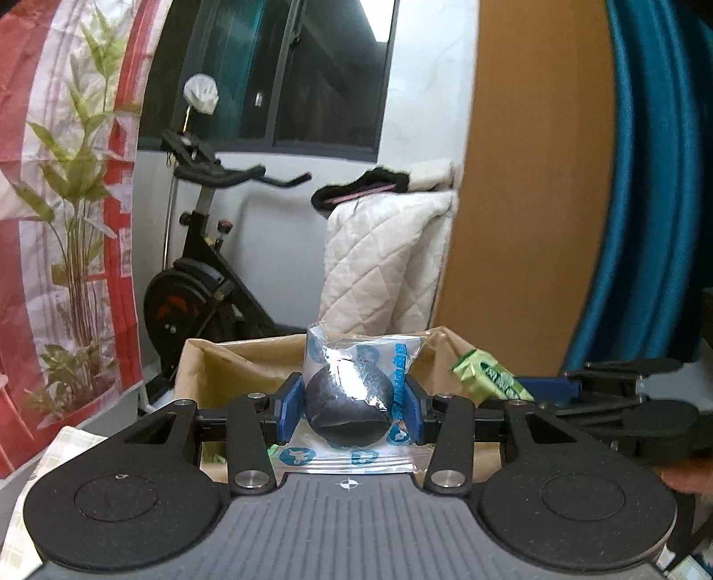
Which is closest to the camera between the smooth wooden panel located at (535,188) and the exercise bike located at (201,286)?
the smooth wooden panel
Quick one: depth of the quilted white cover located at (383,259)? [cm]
75.8 cm
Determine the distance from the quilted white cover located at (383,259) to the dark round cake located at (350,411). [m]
0.649 m
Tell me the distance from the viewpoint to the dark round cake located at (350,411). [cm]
12.9 cm
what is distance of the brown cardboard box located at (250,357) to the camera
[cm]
32.7 cm
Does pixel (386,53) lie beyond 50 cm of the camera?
yes
